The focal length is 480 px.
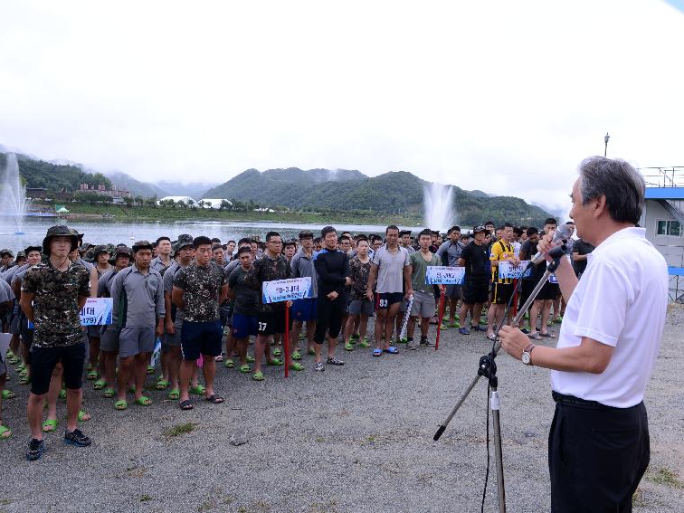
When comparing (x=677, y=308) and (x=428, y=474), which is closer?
(x=428, y=474)

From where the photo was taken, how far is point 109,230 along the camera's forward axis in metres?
37.8

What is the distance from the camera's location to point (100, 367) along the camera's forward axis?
291 inches

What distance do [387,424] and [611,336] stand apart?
13.8 ft

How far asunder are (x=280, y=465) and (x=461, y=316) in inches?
269

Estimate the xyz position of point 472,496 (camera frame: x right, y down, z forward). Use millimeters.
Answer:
(1113, 2038, 4009)

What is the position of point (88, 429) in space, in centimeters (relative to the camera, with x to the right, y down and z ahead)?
(-296, 202, 564)

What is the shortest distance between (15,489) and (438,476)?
3.79 m

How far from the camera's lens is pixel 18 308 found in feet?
25.3

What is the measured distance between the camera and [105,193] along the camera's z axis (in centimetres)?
7101

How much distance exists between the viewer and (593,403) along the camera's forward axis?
189cm

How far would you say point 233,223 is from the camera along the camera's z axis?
58959 millimetres

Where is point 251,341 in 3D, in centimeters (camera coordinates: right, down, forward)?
(-196, 184, 1033)

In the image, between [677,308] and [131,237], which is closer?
[677,308]

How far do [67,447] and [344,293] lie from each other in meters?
4.48

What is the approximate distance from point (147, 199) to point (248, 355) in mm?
63027

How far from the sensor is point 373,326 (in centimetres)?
1165

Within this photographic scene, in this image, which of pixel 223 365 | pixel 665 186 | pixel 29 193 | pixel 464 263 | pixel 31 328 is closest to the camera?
pixel 31 328

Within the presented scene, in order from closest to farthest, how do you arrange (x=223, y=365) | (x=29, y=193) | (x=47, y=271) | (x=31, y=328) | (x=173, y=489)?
(x=173, y=489), (x=47, y=271), (x=31, y=328), (x=223, y=365), (x=29, y=193)

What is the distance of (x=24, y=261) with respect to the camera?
8.38m

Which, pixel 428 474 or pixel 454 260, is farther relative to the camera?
pixel 454 260

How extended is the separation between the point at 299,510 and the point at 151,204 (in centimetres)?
6427

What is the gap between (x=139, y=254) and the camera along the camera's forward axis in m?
6.28
